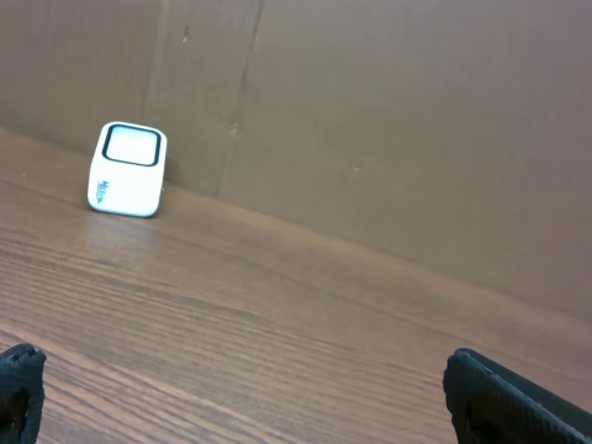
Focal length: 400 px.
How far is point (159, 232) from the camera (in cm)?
51.0
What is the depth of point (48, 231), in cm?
45.0
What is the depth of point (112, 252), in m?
0.445
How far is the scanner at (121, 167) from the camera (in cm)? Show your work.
Physical size ≈ 8.9 cm
Endpoints: (90, 164), (163, 173)
Apparent size = √((163 − 90)² + (173 − 164)²) = 74 px
Distance = focal length × physical size / apparent size = 400 × 8.9 / 74 = 48.1 cm
